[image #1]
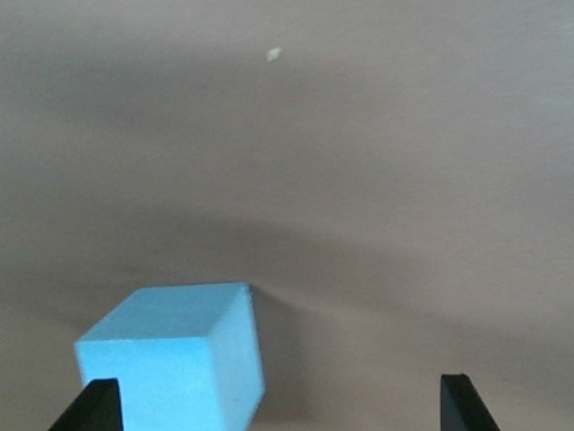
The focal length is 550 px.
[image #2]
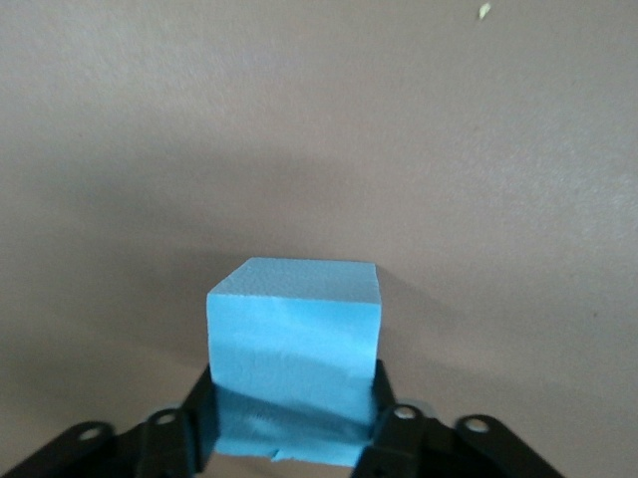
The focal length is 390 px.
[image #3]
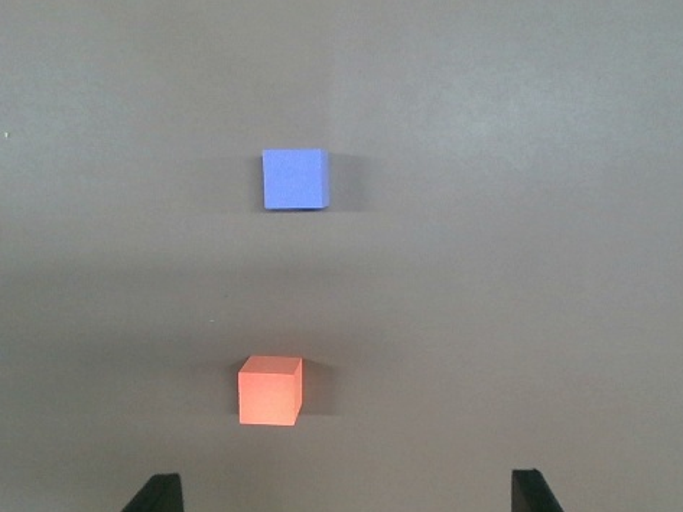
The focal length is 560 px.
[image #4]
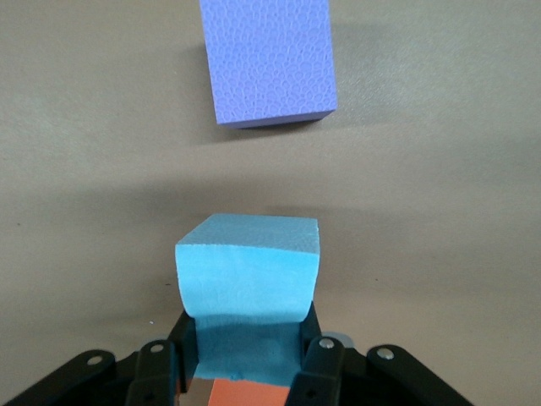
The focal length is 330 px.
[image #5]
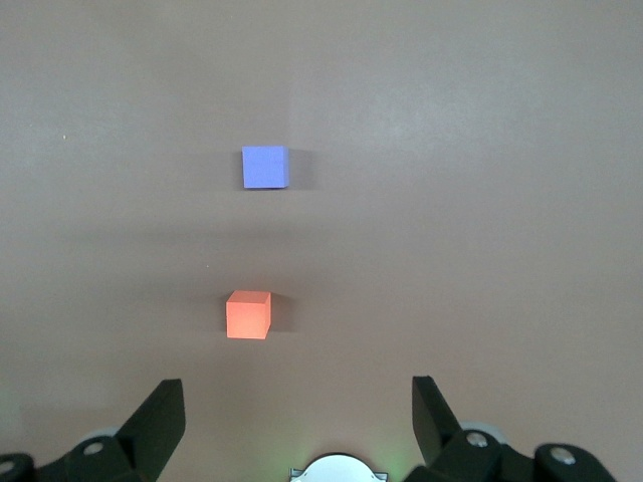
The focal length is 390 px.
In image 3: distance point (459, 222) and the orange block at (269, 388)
Approximately 28.2 centimetres.

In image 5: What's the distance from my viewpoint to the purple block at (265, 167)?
Approximately 56.5 centimetres.

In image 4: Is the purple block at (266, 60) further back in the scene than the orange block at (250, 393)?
No.

